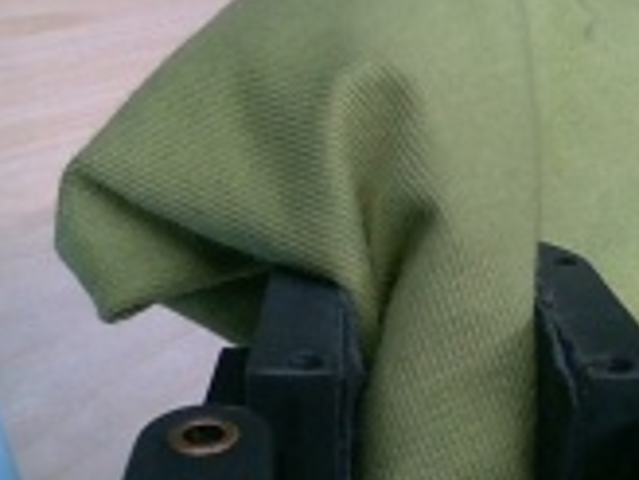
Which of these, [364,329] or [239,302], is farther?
[239,302]

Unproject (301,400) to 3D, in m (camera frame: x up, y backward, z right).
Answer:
(-0.014, -0.075, -0.001)

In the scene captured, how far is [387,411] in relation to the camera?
0.08 meters

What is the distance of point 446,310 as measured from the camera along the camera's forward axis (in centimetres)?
8.4

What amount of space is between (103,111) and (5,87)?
0.099 feet

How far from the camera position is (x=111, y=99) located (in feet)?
0.91

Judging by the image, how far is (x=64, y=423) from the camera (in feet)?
0.71

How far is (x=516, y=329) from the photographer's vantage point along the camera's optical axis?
0.09 metres

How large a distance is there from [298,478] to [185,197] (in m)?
0.03

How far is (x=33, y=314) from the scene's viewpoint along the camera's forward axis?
23.0 cm

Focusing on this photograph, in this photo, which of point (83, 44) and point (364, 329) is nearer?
point (364, 329)

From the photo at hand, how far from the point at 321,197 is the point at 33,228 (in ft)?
0.58

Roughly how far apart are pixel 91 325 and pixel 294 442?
0.549ft

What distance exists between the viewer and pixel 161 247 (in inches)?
4.03

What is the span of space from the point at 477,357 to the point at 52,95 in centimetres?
22.1

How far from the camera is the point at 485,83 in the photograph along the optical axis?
0.312 ft

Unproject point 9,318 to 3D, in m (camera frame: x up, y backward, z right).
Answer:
(-0.021, -0.227, -0.082)

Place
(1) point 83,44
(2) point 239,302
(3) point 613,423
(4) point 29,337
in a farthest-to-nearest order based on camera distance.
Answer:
(1) point 83,44 → (4) point 29,337 → (2) point 239,302 → (3) point 613,423

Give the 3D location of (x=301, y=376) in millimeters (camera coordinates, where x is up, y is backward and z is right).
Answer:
(-12, -75, -1)

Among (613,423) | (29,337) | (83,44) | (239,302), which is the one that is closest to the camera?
(613,423)

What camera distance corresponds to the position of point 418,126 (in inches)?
3.49

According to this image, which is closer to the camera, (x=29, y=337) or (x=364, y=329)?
(x=364, y=329)

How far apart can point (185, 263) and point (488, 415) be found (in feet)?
0.14
